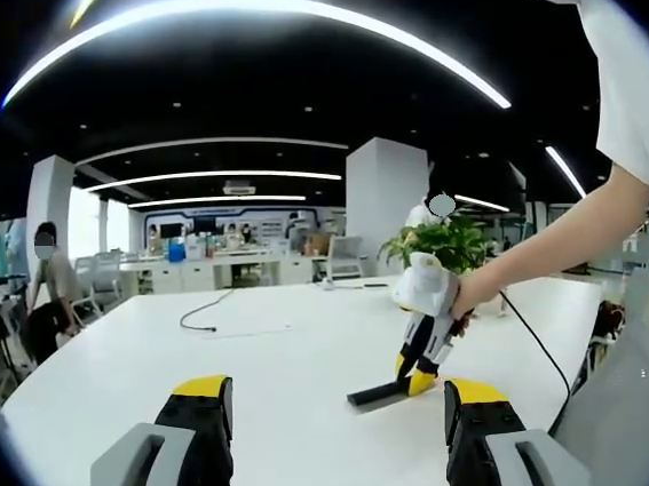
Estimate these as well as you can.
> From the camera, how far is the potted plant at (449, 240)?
69.4 cm
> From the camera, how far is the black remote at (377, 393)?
29.2 cm
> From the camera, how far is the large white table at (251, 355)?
45.1 cm
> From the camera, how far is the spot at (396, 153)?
336.2 cm
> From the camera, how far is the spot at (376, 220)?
334.6 cm
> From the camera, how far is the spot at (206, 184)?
516.6 cm
